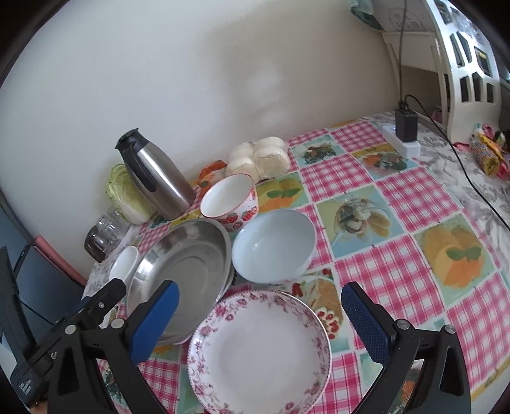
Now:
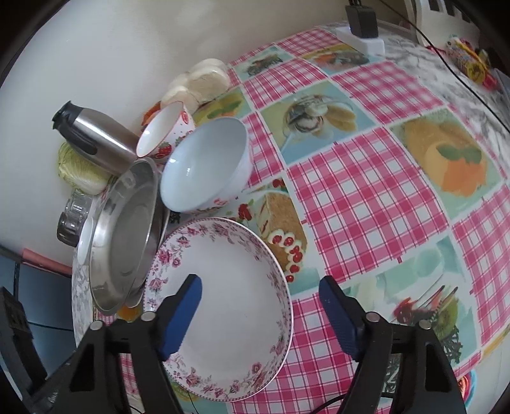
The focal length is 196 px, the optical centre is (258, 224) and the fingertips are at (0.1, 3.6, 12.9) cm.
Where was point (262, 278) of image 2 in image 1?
[307, 340]
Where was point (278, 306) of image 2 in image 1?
[317, 361]
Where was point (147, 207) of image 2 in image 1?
[206, 263]
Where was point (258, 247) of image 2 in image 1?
[311, 319]
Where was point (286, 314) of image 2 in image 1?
[325, 366]
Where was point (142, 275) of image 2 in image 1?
[197, 321]
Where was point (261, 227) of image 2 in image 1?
[310, 303]
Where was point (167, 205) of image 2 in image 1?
[239, 272]
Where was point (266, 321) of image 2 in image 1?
[303, 372]
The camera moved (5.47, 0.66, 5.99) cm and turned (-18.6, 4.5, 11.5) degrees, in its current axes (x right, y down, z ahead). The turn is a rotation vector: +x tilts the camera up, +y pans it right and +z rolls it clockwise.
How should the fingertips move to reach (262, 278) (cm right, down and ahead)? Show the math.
Match in image 1: (307, 340)
Lens distortion: too large to triangulate
Estimated depth ≈ 16.4 cm
Right of the camera = (x - centre x) · depth / focal length = (262 - 258) · 16.4 / 196 = 0.3 cm
Down from the camera = (y - centre y) · depth / focal length = (278 - 224) · 16.4 / 196 = 4.5 cm
Offset = (right, down, depth) - fingertips = (0.3, 4.5, 16.4) - (0.1, 3.6, 12.9) = (0.2, 0.9, 3.5) cm
If I closed now, would that point be between the fingertips? no
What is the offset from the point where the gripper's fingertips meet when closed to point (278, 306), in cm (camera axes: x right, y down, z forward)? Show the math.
Match in image 1: (317, 361)
Lens distortion: too large to triangulate
Estimated depth ≈ 14.7 cm
Right of the camera ≈ 1.6 cm
Down from the camera ≈ 6.6 cm
Offset = (right, down, depth) - fingertips = (1.6, 6.6, 14.7) - (0.1, 3.6, 12.9) = (1.5, 3.0, 1.8) cm
If I closed now, would that point be between the fingertips? no
